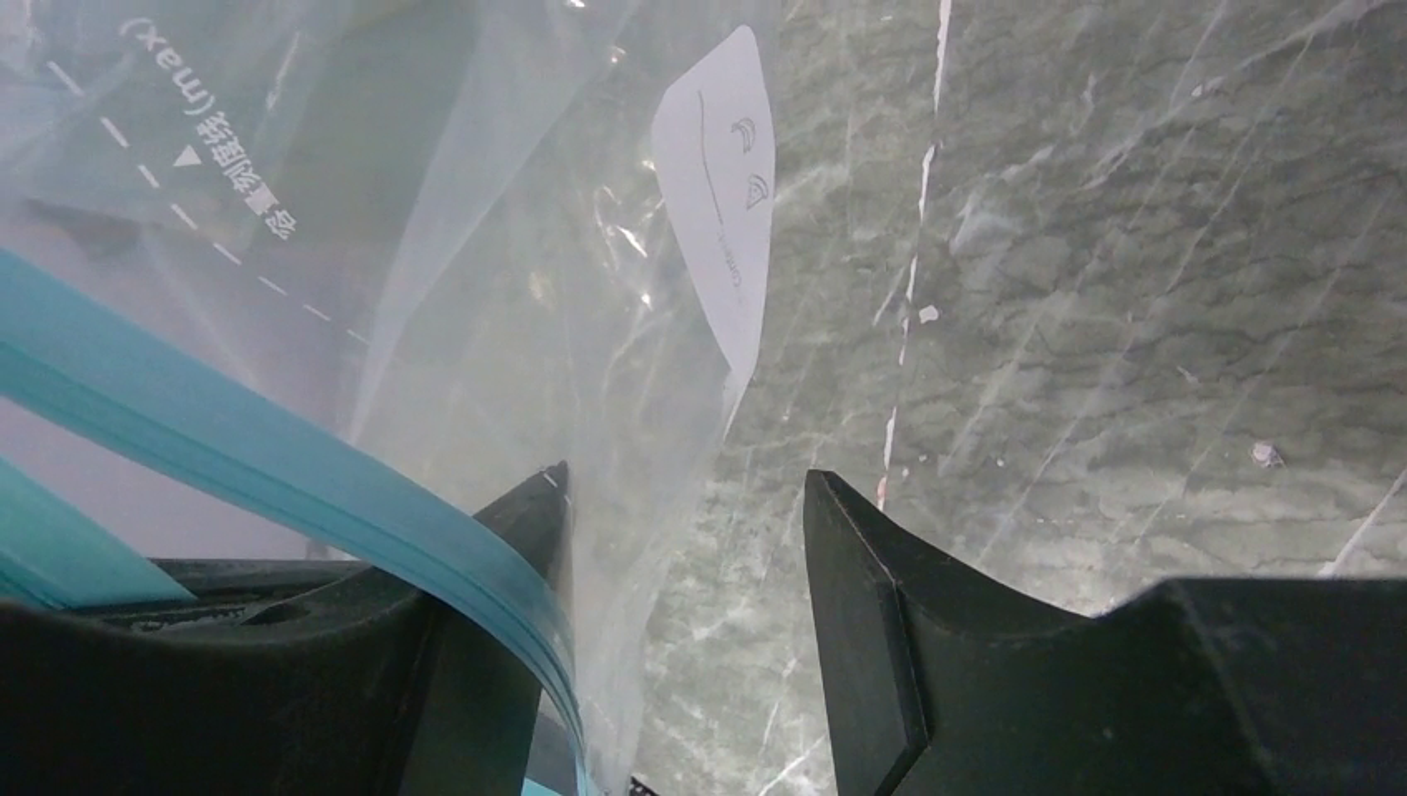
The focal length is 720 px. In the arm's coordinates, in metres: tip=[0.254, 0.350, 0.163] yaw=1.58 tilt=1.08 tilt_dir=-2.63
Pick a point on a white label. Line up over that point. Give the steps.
White label: pixel (710, 131)
Going straight down, the gripper lands at: (978, 451)
Gap right in the picture ≈ -0.112 m
Gap up in the picture ≈ 0.138 m
Picture right, in the arm's axes = (cos(yaw), sin(yaw)) = (cos(1.58), sin(1.58)) = (-0.009, 1.000)
Picture up, in the arm's axes = (-sin(yaw), cos(yaw)) = (-1.000, -0.009)
Move = gap right × picture right + gap up × picture up = -0.112 × (-0.009, 1.000) + 0.138 × (-1.000, -0.009) = (-0.137, -0.113) m
Target = tip + move = (0.254, 0.350) + (-0.137, -0.113) = (0.117, 0.237) m
Distance to move = √((-0.137)² + (-0.113)²) = 0.178 m
Lined up already (within 0.02 m)? 0.178 ≥ 0.02, so no
